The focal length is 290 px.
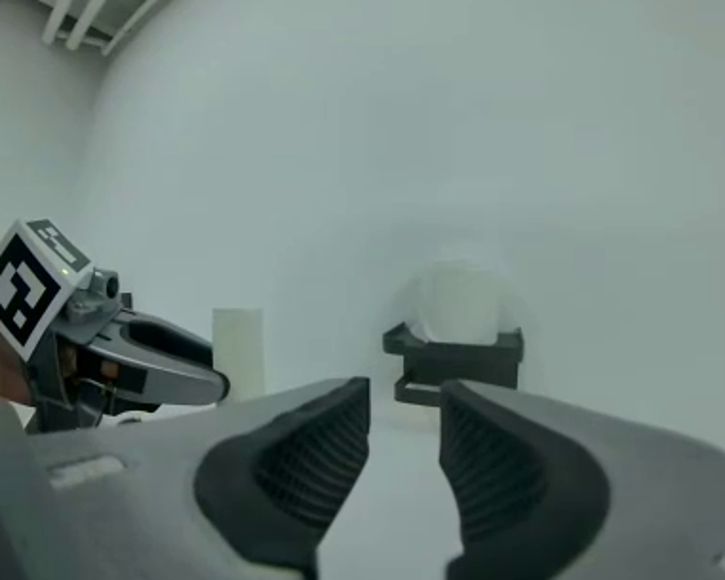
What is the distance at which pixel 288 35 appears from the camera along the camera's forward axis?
0.495 meters

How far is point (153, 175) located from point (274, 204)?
0.552 meters

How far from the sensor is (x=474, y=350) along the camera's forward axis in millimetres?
313

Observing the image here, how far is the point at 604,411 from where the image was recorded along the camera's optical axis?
314mm

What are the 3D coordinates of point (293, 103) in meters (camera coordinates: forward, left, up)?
(0.496, 0.146, 0.366)

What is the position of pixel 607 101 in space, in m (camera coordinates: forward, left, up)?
(0.267, -0.349, 0.259)

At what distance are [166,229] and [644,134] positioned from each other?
104.2 centimetres

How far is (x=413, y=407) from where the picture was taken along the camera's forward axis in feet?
1.464

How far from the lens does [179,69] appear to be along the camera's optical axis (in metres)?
0.696

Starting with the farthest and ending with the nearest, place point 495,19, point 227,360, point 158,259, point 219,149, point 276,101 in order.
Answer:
1. point 158,259
2. point 219,149
3. point 276,101
4. point 495,19
5. point 227,360

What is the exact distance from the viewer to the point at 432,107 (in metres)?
0.384

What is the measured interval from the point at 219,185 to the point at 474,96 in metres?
0.562

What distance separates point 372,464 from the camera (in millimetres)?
494

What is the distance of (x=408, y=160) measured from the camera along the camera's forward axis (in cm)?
41.1

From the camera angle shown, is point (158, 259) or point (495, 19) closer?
point (495, 19)

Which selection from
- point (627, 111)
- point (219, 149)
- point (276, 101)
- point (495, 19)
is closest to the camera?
point (627, 111)

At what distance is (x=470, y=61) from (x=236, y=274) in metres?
0.599

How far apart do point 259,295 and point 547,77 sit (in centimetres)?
63.5

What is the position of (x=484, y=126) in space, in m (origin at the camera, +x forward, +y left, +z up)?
(0.354, -0.178, 0.238)

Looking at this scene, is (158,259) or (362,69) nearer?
(362,69)

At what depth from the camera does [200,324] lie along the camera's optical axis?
0.665m

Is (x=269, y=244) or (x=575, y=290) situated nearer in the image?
(x=575, y=290)

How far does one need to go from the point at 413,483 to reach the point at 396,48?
0.766 m
